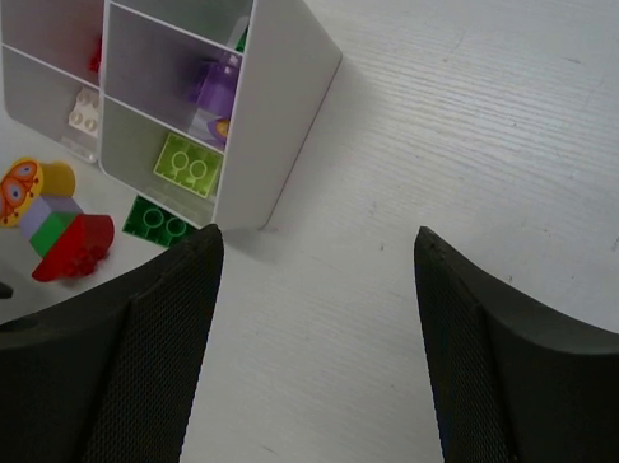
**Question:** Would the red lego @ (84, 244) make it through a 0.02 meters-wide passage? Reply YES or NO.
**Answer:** NO

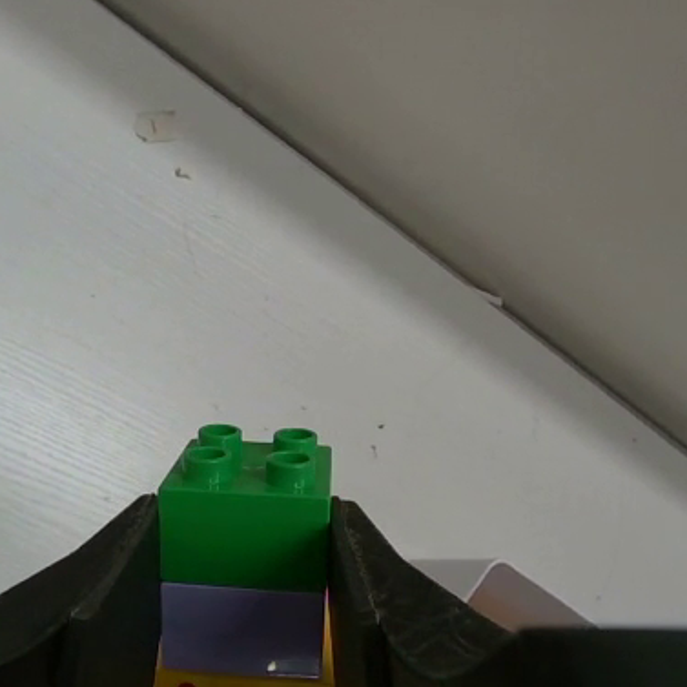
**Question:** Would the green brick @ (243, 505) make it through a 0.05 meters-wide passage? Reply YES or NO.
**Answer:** YES

